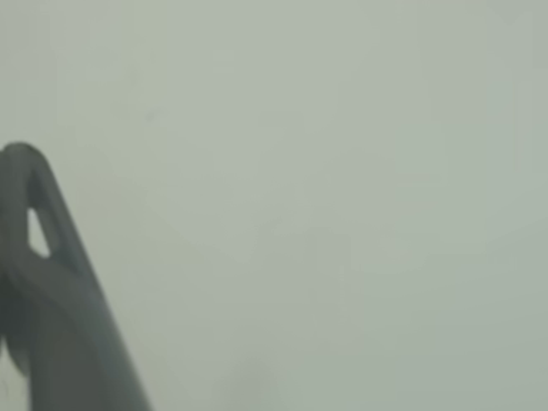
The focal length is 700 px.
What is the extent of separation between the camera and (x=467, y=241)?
898mm

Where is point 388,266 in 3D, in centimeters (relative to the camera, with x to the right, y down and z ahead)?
(12.2, 6.6, 89.4)

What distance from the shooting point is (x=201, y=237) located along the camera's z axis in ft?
2.598

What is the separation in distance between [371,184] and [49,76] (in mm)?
363

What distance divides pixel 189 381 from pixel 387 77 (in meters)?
0.469

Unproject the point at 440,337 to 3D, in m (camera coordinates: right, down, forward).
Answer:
(0.193, 0.159, 1.002)

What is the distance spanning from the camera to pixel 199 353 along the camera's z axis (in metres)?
0.917

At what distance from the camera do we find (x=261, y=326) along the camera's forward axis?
0.911 m

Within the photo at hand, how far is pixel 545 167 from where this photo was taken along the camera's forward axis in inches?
33.57

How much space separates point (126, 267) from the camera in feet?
2.599

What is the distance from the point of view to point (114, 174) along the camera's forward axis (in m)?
0.705

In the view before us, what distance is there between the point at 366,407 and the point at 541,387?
0.740 feet

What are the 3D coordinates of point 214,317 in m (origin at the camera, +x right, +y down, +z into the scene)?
(-0.071, 0.134, 0.881)

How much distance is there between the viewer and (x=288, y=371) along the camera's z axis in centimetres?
98.2

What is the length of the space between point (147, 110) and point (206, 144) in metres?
0.075

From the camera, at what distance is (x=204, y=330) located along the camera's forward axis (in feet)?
2.923
